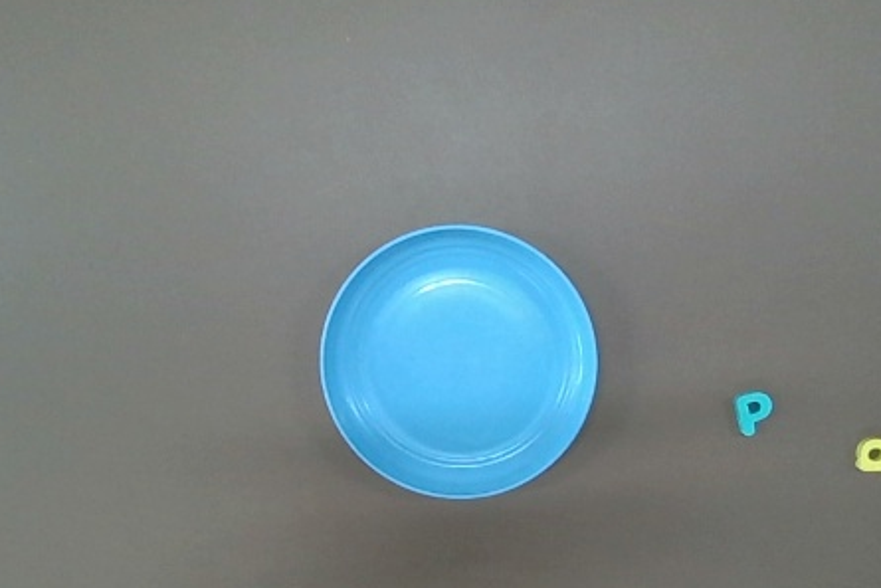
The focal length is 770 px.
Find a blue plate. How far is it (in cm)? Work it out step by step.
Position in the image: (460, 349)
Endpoints: (321, 362), (596, 362)
Apparent size = 596 - 321 = 275 px
Physical size ≈ 19.7 cm
Distance from the camera = focal length × physical size / apparent size = 770 × 19.7 / 275 = 55.2 cm
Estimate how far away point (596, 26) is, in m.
0.54
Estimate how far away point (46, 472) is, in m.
0.59
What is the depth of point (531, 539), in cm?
59.0
